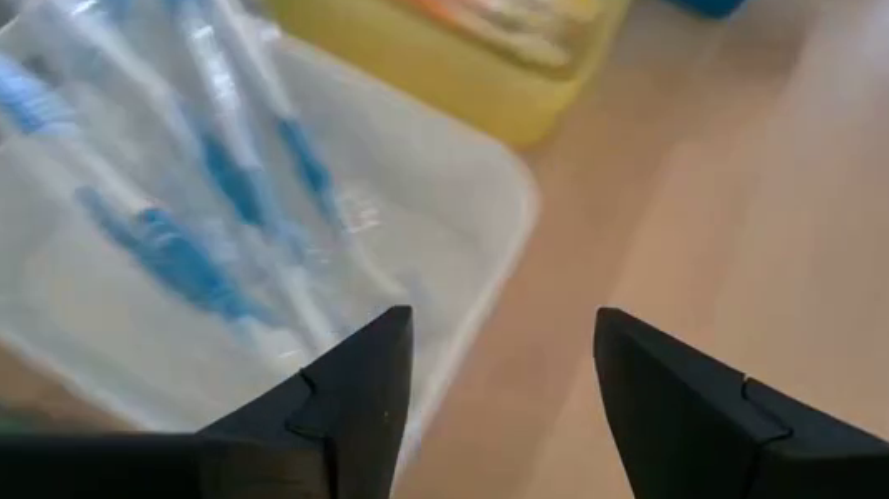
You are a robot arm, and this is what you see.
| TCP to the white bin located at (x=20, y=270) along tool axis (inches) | 4 |
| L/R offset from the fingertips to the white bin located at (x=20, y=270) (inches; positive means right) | -8 |
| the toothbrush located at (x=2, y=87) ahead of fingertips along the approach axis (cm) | 7 |
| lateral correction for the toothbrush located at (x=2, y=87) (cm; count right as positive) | -14 |
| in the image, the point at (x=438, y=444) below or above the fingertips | below |
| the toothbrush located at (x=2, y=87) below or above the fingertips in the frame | above |
